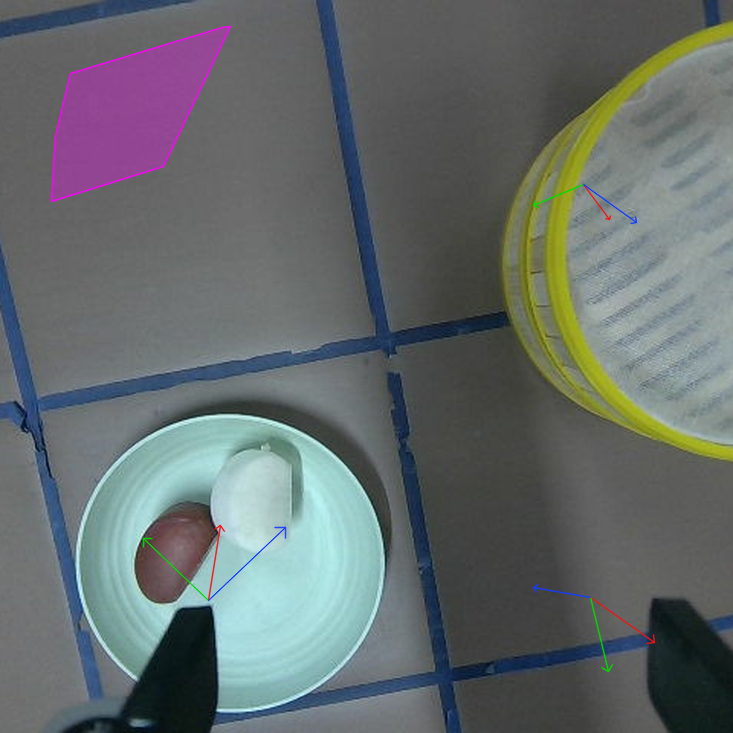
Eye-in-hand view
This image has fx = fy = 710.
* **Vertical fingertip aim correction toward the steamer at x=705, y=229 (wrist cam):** Up.
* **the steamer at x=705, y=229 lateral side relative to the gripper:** Right.
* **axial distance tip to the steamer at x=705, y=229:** 23.5cm.
